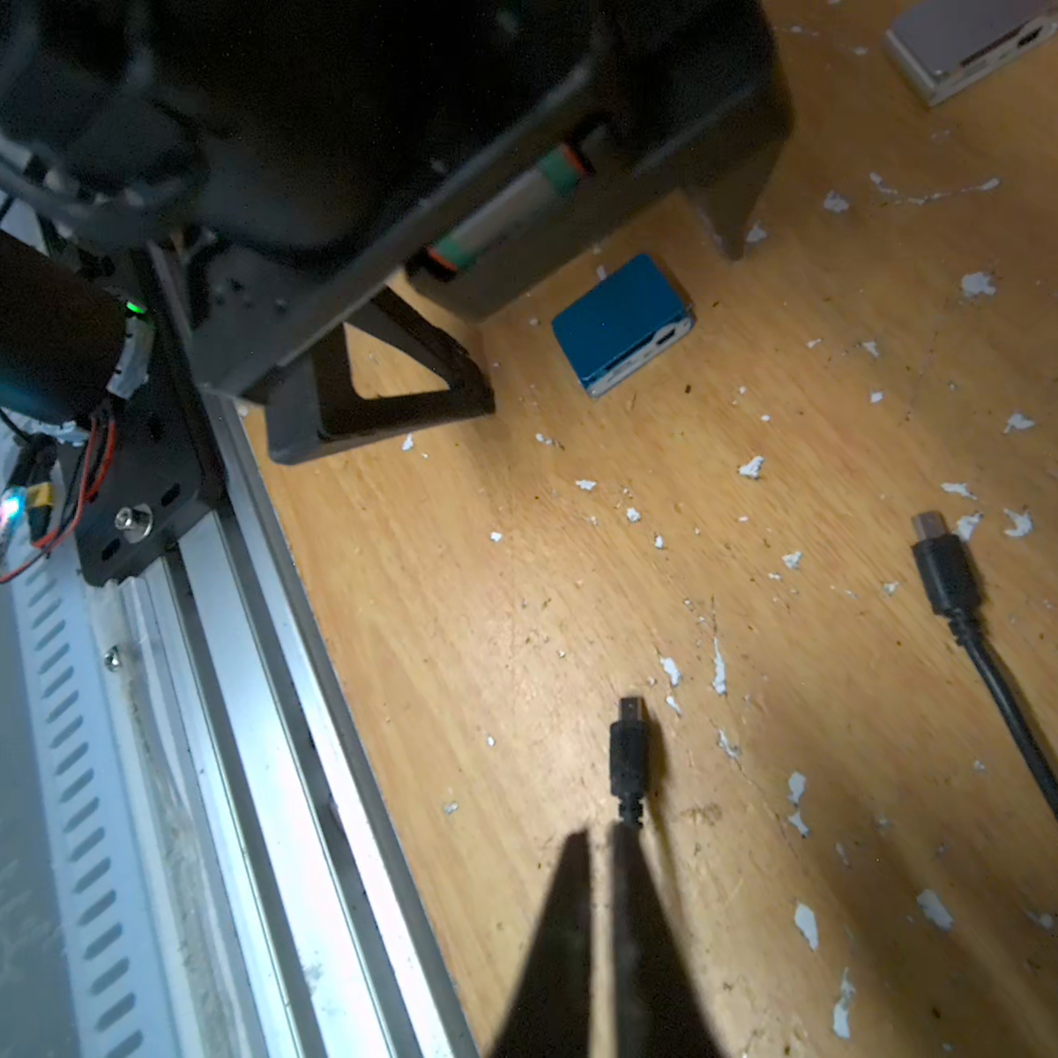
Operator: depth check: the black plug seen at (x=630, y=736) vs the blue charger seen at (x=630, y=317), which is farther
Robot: blue charger
